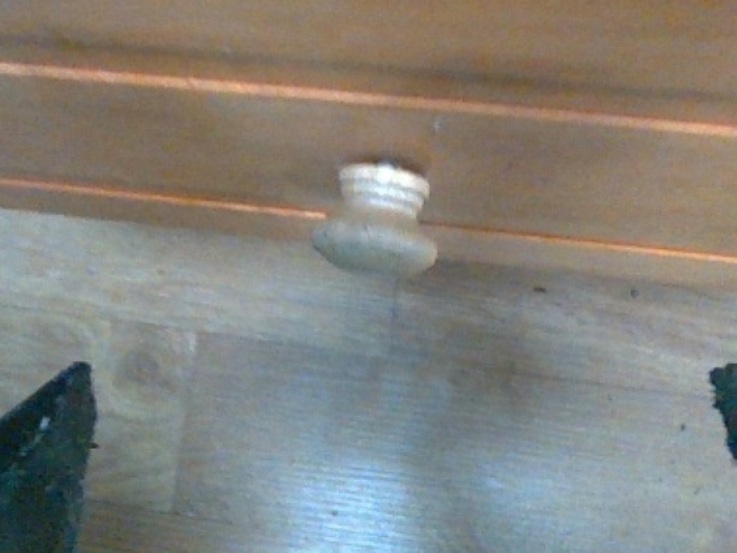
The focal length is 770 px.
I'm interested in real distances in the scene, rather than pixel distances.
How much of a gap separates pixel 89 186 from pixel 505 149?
106 mm

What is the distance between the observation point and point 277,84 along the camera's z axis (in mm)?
120

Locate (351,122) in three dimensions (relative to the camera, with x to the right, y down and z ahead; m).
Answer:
(-0.003, -0.026, 0.129)

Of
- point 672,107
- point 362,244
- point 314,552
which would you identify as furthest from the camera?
point 314,552

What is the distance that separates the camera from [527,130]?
0.125 m

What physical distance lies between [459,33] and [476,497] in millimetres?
387

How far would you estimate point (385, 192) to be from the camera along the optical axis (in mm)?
140

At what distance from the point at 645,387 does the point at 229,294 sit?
0.255 m

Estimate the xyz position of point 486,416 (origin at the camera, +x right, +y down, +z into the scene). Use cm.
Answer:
(6.8, 8.1, 46.1)

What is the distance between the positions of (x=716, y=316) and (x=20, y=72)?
17.30 inches

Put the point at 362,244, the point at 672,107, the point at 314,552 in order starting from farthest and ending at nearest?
the point at 314,552, the point at 362,244, the point at 672,107

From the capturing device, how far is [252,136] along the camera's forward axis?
0.140 meters

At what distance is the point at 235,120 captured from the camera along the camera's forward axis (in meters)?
0.134

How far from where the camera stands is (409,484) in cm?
45.4

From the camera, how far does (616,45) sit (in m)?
0.098

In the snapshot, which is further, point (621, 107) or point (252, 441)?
point (252, 441)

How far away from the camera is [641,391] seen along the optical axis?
0.461 meters

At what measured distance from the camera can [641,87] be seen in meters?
0.108

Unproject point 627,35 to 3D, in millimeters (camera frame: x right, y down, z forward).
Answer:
(33, -30, 96)

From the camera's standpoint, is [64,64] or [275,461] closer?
[64,64]

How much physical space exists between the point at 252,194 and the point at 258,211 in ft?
0.047

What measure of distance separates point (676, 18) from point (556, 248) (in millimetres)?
98

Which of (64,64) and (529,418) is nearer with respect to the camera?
(64,64)
